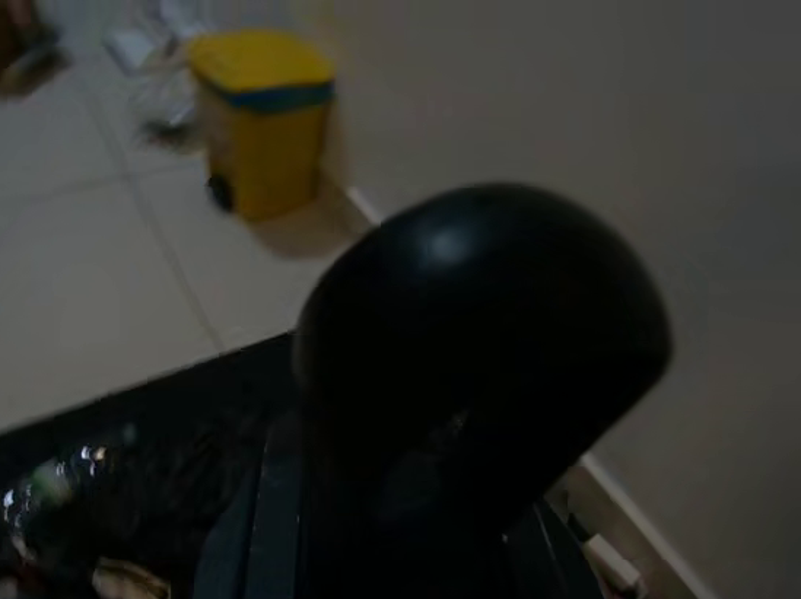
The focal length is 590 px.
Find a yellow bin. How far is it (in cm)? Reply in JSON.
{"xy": [264, 80], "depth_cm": 96.2}
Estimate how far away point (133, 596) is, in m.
0.686
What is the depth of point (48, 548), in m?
0.708
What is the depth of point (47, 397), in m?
0.866
